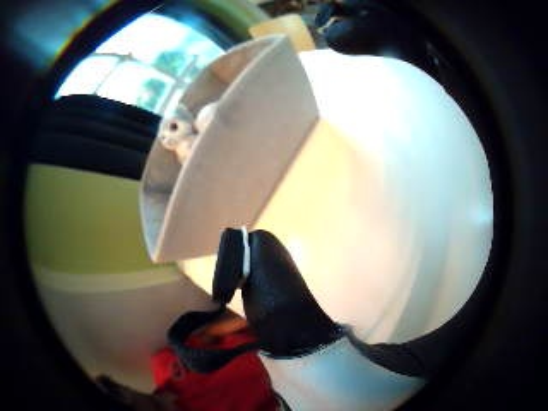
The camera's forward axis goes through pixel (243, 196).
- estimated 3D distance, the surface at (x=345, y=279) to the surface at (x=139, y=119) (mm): 836
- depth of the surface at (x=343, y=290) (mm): 139
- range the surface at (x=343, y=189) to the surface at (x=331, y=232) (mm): 68
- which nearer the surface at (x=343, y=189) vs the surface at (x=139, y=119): surface at (x=343, y=189)
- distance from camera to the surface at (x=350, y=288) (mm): 134
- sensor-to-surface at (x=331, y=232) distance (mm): 172
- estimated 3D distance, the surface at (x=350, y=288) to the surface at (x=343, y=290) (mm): 11
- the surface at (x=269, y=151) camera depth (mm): 174
